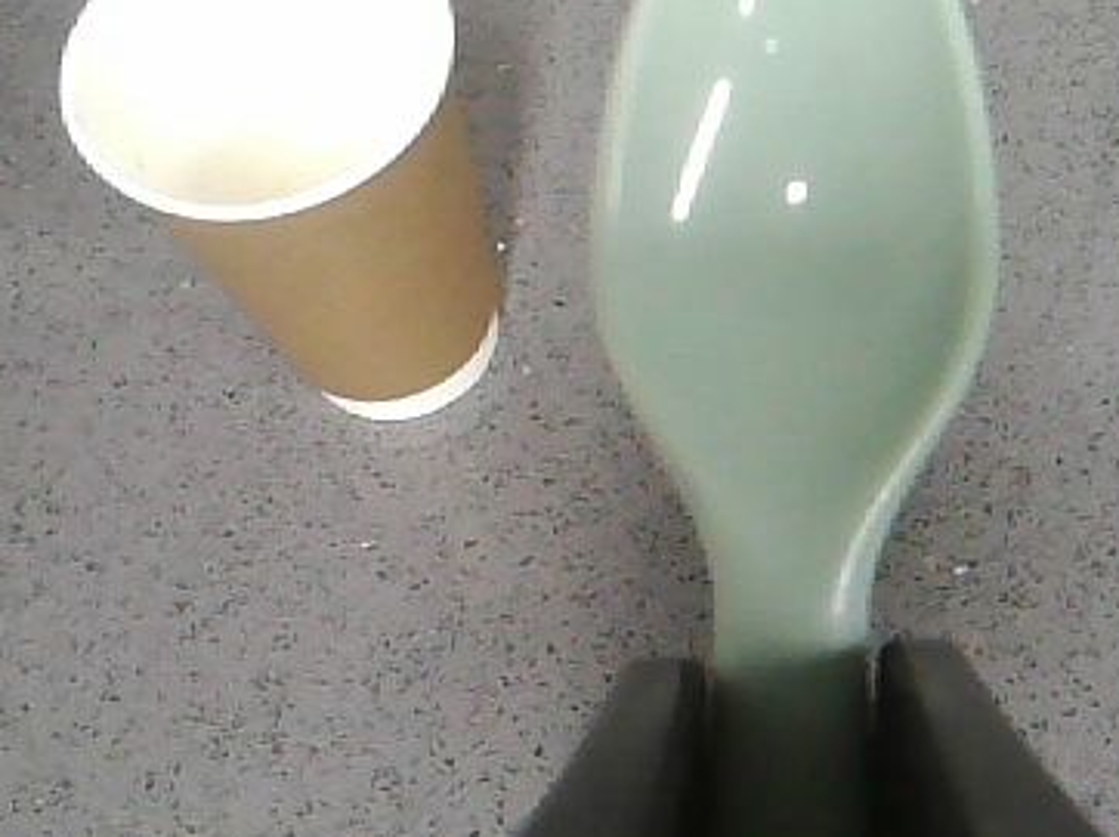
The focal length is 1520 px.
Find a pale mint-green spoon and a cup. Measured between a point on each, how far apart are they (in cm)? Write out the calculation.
Pale mint-green spoon: at (792, 233), depth ≈ 15.7 cm
Cup: at (255, 72), depth ≈ 39.0 cm
Difference across the image ≈ 14.9 cm
Depth difference = 39.0 − 15.7 = 23.3 cm
Straight-line distance = √(difference across the image² + depth difference²) = √(14.9² + 23.3²) = 27.7 cm
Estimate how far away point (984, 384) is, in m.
0.447
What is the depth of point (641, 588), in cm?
42.0
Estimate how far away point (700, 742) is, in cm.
10.8
